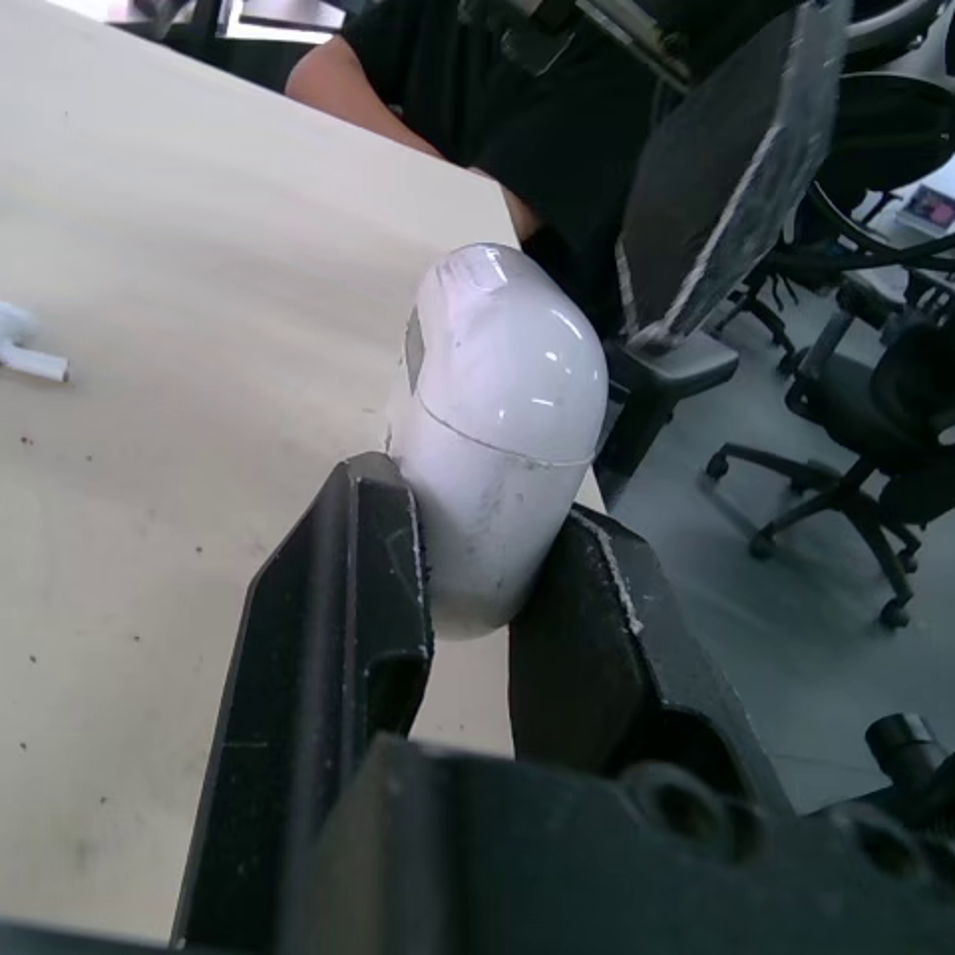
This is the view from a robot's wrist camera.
[request] What's the earbud case's width? (Unit: meters)
[reply] around 0.022 m
[request] Estimate the actual length of the earbud case. (Unit: meters)
[reply] around 0.042 m
